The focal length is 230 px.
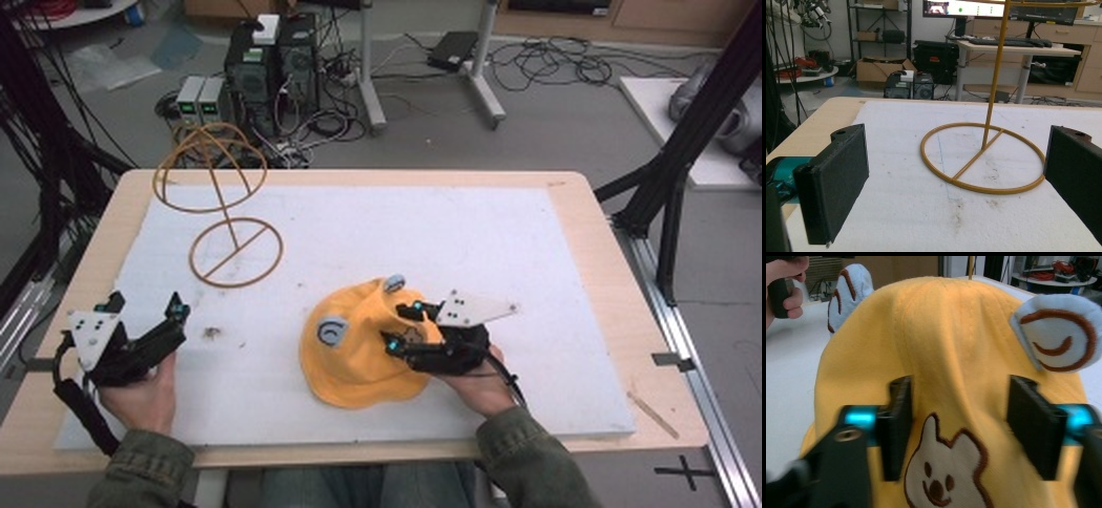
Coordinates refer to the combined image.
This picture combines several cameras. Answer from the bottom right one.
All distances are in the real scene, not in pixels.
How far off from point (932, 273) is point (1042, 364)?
186.9 cm

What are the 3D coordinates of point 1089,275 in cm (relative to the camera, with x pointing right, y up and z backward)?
(175.0, 120.5, -253.1)

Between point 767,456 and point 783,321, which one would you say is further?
point 783,321

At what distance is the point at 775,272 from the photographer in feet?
0.916

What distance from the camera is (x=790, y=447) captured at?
0.186 metres

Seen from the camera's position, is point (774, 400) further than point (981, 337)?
Yes

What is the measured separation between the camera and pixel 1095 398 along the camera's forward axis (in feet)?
0.739

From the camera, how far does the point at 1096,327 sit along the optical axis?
0.311 feet

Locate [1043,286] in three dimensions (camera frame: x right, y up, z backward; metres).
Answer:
(1.228, 1.076, -2.520)

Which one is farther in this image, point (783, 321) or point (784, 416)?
point (783, 321)

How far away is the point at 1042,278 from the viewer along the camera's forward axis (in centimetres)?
246.6

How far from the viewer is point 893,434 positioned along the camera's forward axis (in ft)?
0.229

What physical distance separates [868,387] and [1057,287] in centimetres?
295.4

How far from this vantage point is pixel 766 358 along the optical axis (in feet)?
0.975

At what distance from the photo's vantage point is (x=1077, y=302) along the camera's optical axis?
0.094 m

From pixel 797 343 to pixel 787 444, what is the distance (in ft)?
0.619
